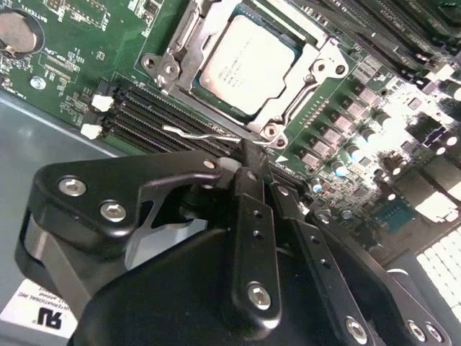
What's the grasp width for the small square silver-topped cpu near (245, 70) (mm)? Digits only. 43
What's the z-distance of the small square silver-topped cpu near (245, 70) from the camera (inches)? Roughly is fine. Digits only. 6
